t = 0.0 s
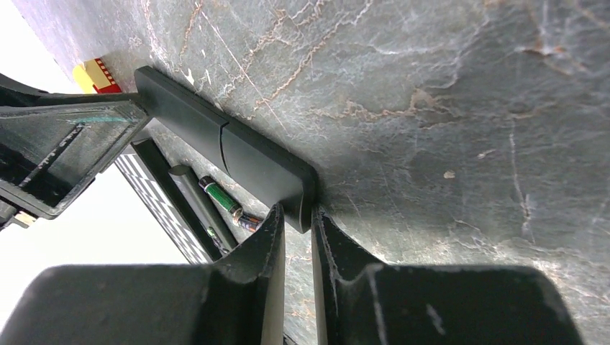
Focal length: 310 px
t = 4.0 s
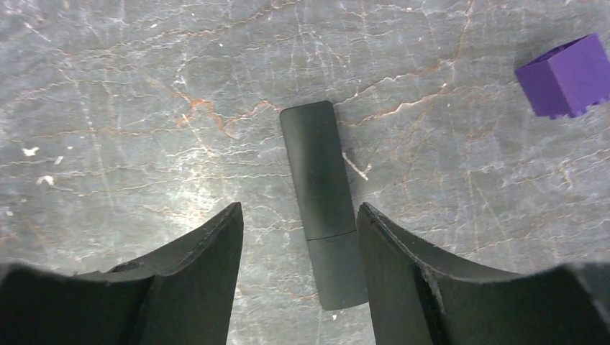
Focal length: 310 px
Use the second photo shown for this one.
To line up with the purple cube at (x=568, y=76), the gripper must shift right.
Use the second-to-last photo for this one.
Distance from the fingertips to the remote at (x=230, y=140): 1.9 inches.
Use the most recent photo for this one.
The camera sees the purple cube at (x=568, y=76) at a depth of 7.5 inches.
